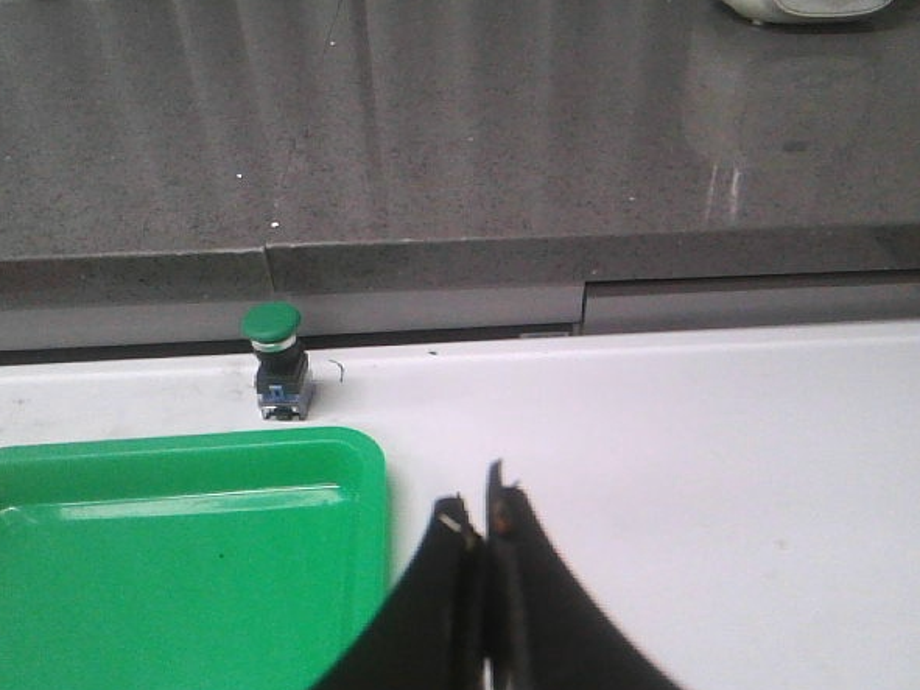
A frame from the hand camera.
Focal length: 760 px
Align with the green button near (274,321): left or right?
left

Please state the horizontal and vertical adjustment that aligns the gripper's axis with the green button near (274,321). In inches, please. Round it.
5 to the left, then 4 down

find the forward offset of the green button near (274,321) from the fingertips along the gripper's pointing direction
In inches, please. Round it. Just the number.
14

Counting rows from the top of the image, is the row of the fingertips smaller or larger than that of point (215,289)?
larger

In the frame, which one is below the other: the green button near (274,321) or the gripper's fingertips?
the gripper's fingertips

